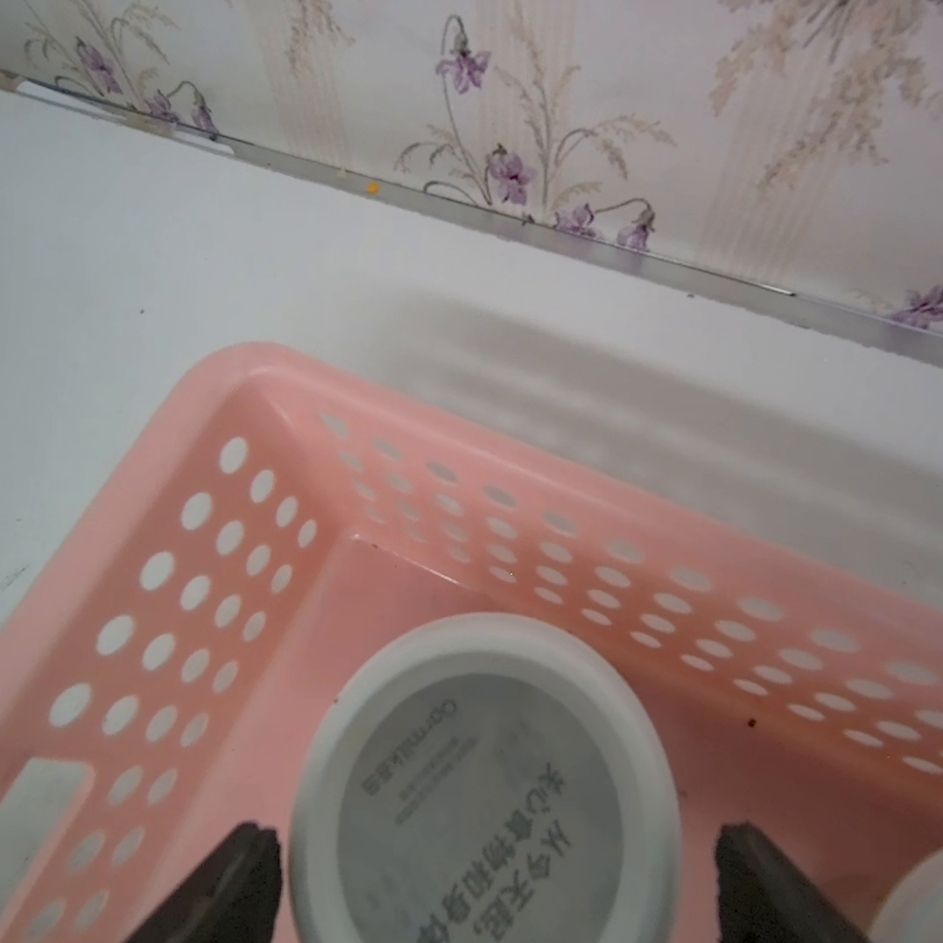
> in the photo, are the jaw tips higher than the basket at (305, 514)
no
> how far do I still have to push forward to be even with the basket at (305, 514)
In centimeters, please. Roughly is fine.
10
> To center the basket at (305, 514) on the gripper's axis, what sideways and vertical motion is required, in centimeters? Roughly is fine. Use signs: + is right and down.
[-6, -1]
